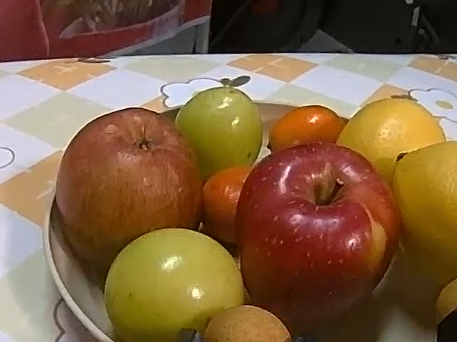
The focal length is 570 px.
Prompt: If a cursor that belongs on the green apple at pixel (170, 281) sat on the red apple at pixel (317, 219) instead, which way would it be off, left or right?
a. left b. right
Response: b

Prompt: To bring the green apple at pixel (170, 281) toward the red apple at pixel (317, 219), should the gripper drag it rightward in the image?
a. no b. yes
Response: b

